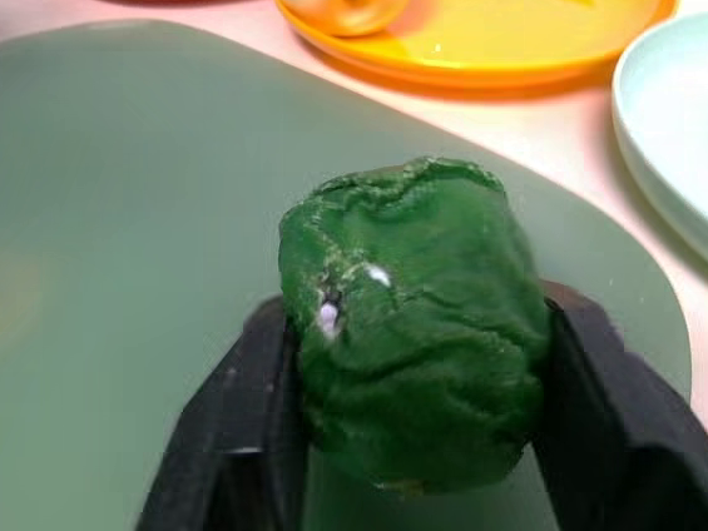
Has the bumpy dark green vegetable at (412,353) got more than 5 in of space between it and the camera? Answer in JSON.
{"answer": false}

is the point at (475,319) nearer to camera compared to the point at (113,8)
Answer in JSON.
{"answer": true}

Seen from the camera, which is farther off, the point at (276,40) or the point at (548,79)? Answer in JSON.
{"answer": "point at (276,40)"}

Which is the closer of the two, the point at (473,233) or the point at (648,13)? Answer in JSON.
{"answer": "point at (473,233)"}

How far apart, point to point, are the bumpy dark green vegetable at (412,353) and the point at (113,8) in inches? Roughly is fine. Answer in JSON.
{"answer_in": 12}

